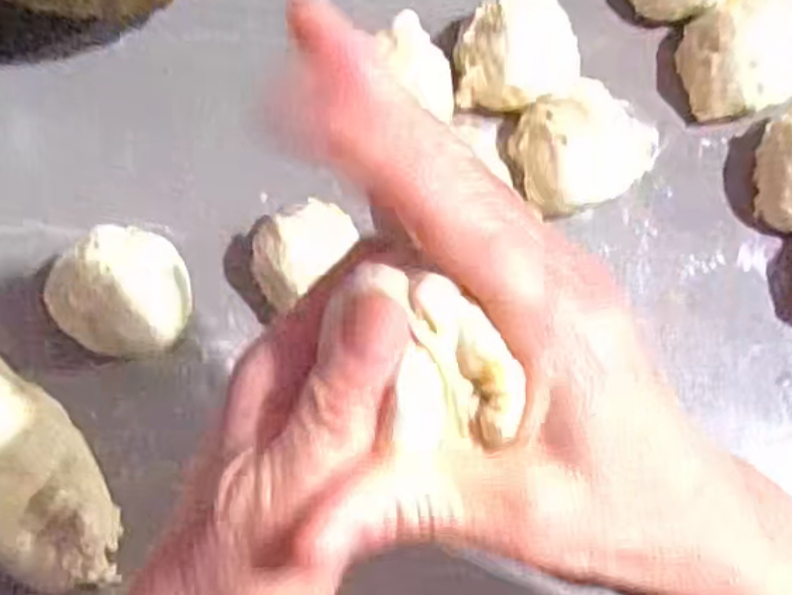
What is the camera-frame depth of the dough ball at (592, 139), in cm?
40.2
